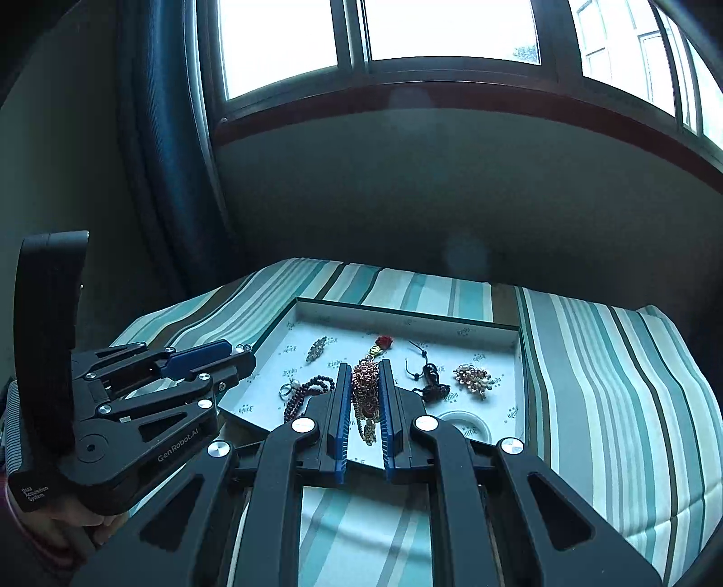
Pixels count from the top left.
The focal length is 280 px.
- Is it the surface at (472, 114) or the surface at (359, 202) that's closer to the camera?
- The surface at (472, 114)
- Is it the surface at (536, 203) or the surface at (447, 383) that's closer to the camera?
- The surface at (447, 383)
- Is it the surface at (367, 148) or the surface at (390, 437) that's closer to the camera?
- The surface at (390, 437)
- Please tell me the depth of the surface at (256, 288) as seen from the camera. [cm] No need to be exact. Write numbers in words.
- Fifty-six centimetres
